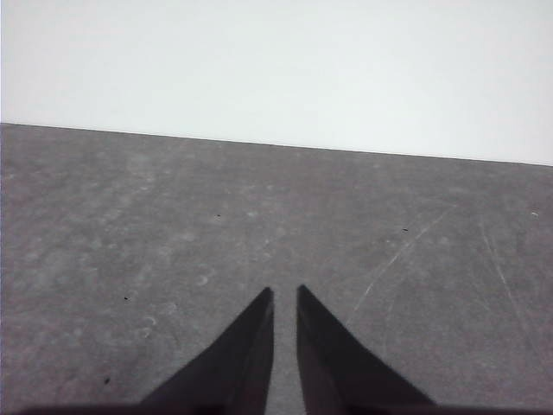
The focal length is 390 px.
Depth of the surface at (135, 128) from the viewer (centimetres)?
70
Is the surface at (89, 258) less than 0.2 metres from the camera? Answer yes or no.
No.
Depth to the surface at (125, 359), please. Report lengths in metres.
0.27
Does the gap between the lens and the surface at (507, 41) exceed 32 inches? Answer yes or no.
No.
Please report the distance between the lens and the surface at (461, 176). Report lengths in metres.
0.64
